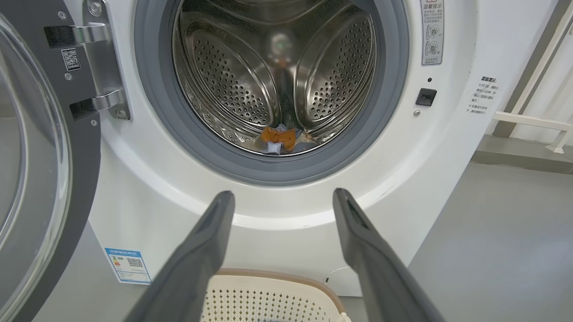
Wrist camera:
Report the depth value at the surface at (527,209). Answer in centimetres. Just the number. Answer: 91.1
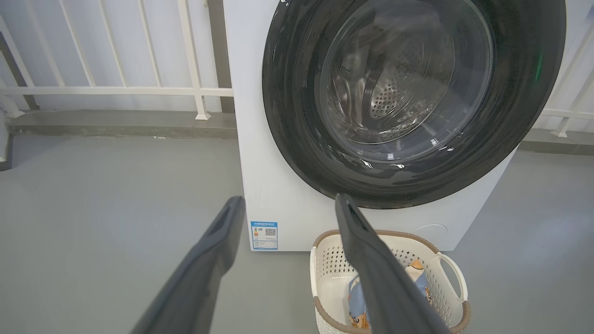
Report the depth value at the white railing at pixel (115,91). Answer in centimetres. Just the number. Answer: 111.1
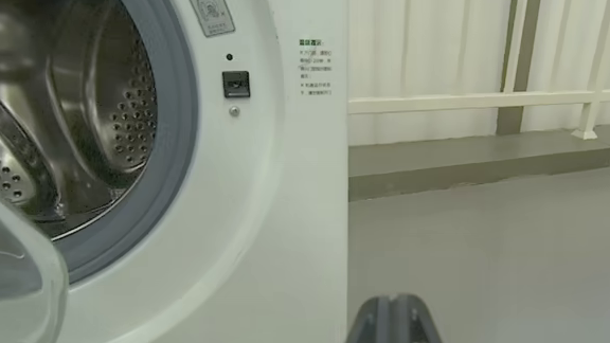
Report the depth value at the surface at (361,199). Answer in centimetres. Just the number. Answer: 139.0
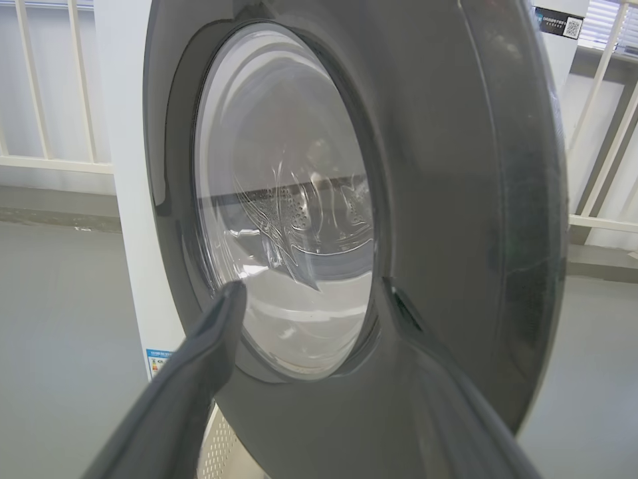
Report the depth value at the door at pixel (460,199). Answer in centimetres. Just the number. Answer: 10.8
